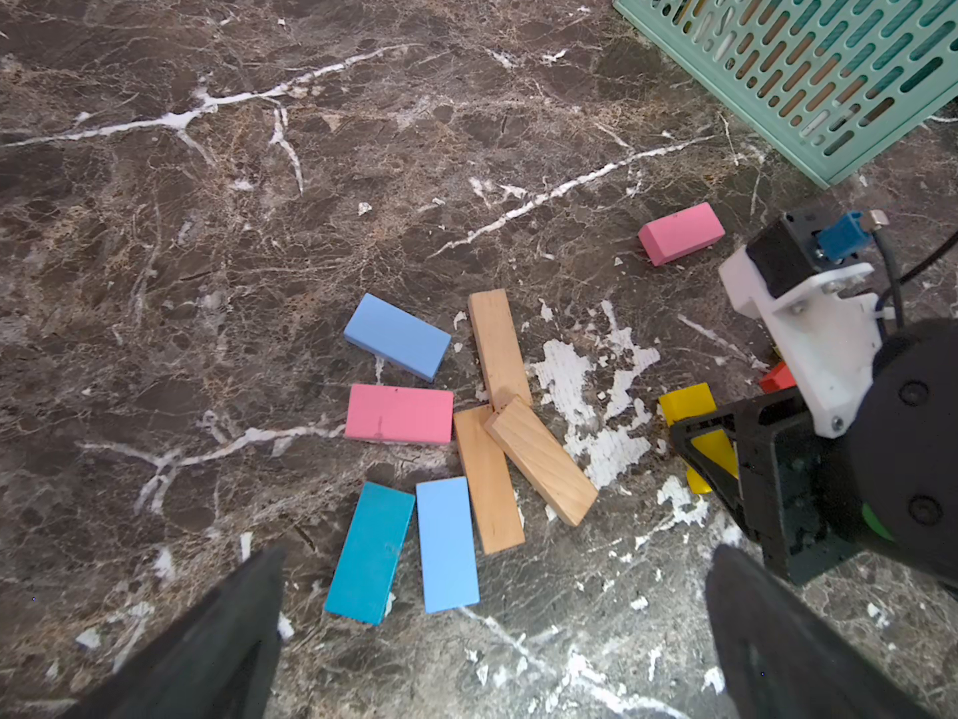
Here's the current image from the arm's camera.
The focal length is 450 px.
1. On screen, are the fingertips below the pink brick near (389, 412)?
yes
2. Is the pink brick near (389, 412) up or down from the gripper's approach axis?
down
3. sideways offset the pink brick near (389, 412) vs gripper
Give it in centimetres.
6.3 cm left
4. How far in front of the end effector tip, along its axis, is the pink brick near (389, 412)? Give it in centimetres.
14.8 cm
